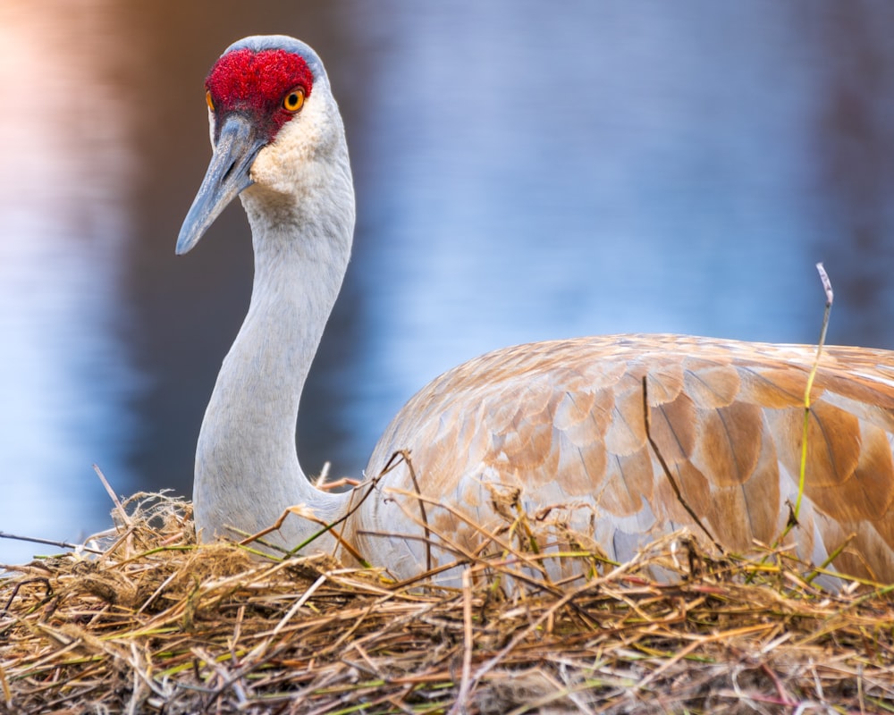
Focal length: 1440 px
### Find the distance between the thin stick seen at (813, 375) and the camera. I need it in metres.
0.896 m

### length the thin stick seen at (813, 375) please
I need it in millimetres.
155 mm

